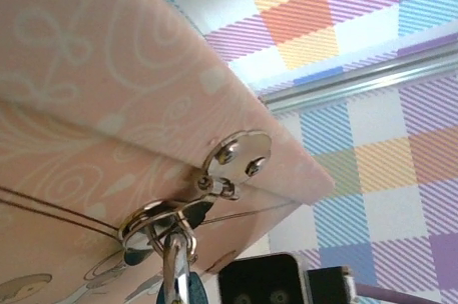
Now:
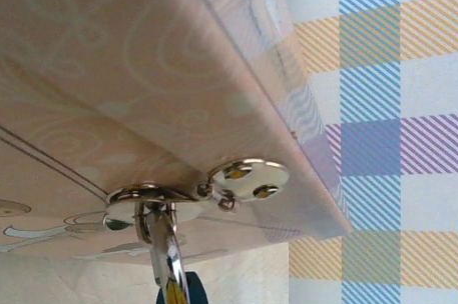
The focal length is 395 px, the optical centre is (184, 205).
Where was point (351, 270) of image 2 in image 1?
out of view
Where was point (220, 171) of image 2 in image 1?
moved
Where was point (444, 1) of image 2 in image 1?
[389, 146]
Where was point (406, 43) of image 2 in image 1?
[364, 179]
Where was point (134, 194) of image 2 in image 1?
moved
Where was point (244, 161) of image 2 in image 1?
moved
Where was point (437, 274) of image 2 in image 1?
out of view
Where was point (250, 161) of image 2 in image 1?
moved
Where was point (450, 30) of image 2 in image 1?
[398, 168]
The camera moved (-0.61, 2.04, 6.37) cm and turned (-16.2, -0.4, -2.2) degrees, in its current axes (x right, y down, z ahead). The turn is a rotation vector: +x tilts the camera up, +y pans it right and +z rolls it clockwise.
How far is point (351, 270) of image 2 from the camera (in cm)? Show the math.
Match in image 1: out of view, so can't triangulate
Depth ≈ 65.1 cm
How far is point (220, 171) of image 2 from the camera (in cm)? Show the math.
Match in image 1: it moved, so can't triangulate
Depth ≈ 7.7 cm
